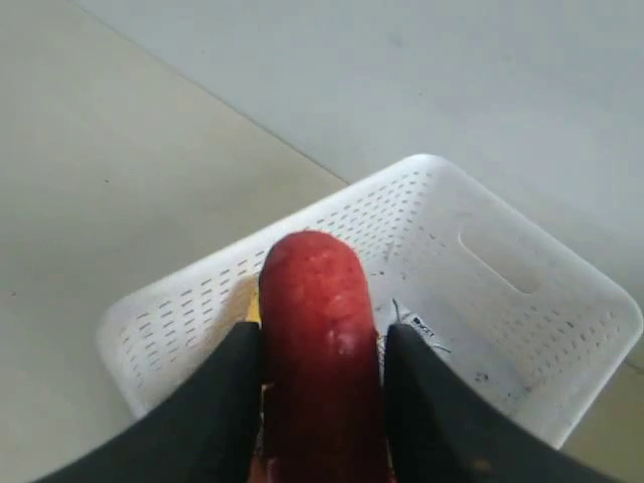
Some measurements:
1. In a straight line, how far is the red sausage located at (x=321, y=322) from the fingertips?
0.024 m
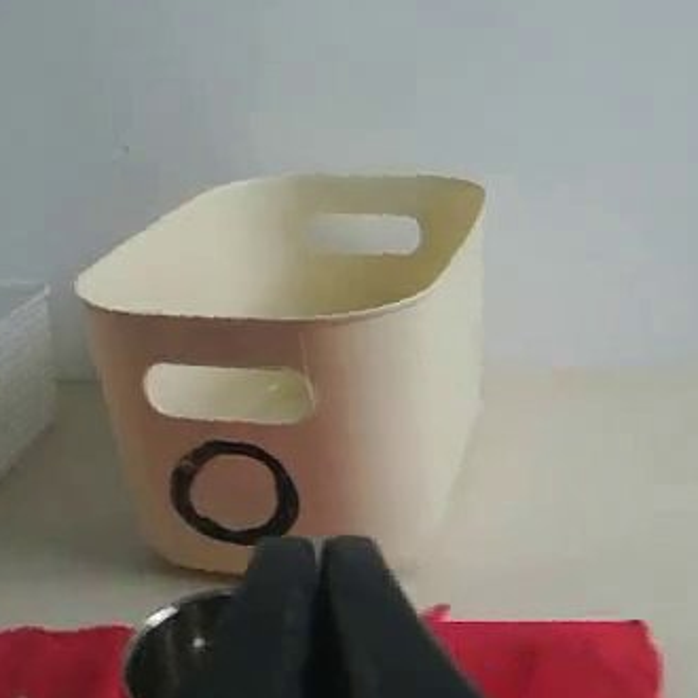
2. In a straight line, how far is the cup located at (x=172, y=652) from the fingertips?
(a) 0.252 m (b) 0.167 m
(a) 0.252 m
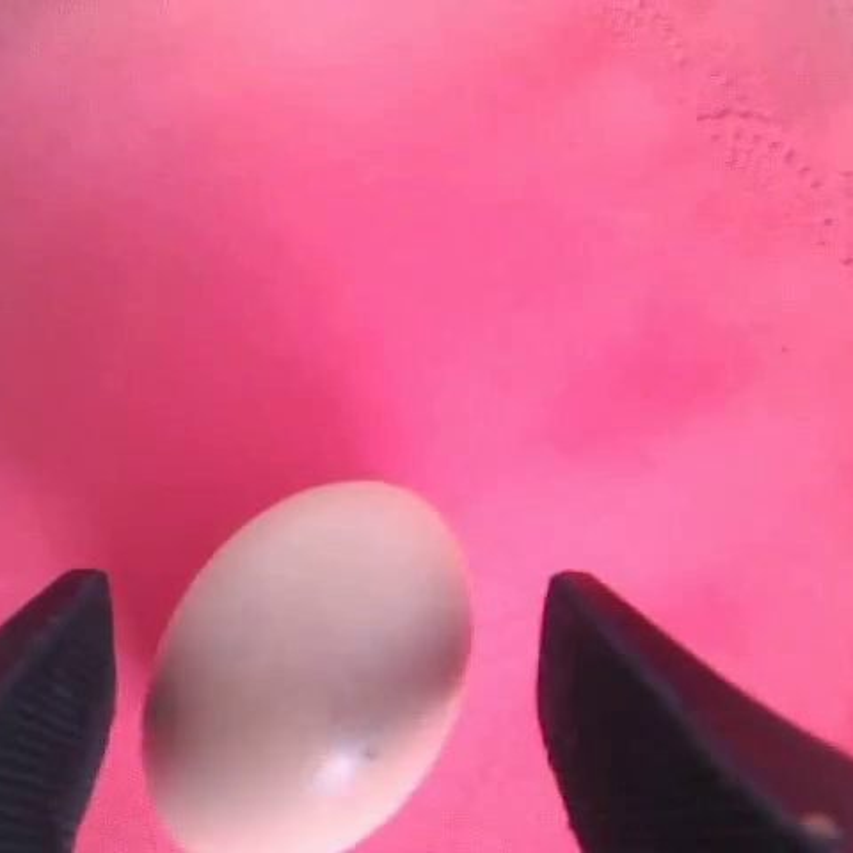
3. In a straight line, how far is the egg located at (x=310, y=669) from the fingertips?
0.011 m
